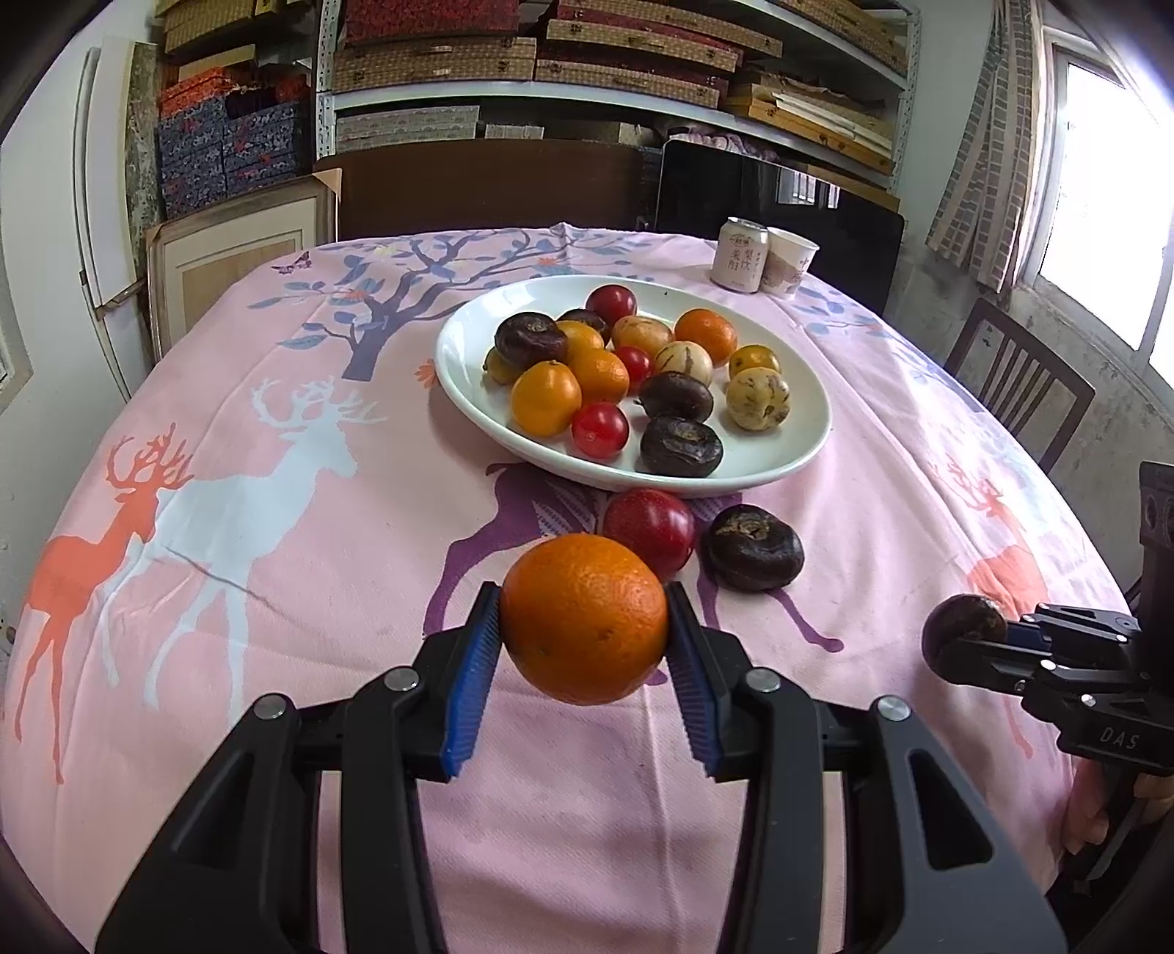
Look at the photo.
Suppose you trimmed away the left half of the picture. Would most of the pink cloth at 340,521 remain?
No.
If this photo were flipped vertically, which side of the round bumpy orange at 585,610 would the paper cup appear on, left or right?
Right.
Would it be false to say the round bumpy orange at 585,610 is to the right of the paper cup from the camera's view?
Yes.
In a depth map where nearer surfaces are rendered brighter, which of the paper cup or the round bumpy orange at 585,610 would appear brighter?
The round bumpy orange.
